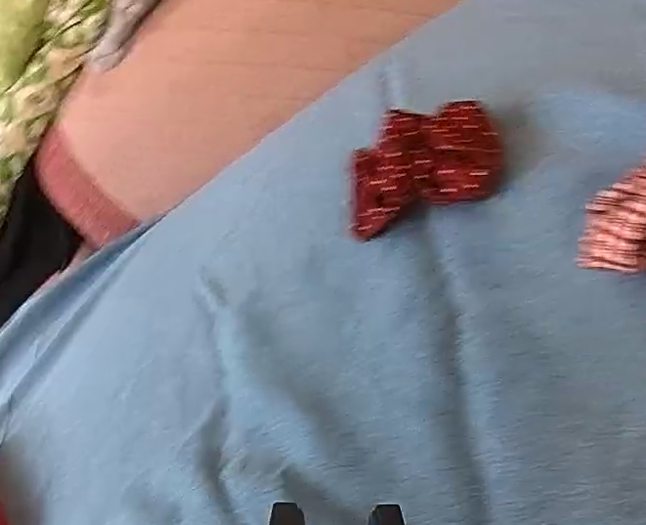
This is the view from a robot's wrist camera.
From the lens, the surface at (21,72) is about 61 cm away.
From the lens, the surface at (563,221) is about 24 cm away.
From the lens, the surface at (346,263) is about 33 cm away.
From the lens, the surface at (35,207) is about 72 cm away.
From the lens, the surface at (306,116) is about 53 cm away.
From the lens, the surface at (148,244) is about 60 cm away.
